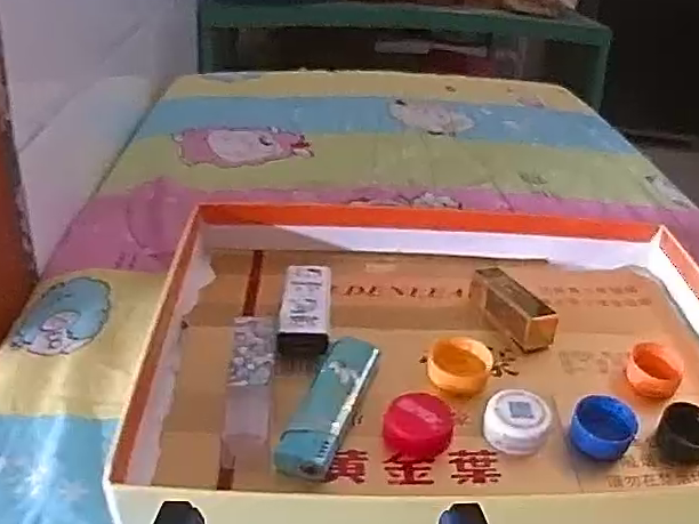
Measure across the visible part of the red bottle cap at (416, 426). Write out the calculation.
True size ≈ 3.0 cm
Opposite edges: (383, 426), (454, 426)
Apparent size = 454 - 383 = 71 px
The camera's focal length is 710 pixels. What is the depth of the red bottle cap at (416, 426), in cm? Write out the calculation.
Depth = focal length * true size / apparent size = 710 * 3.0 / 71 = 30.0 cm
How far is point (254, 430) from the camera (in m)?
0.279
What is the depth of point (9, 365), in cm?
33.7
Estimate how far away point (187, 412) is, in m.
0.311
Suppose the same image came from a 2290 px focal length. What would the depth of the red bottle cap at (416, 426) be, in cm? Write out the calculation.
Depth = focal length * true size / apparent size = 2290 * 3.0 / 71 = 96.8 cm
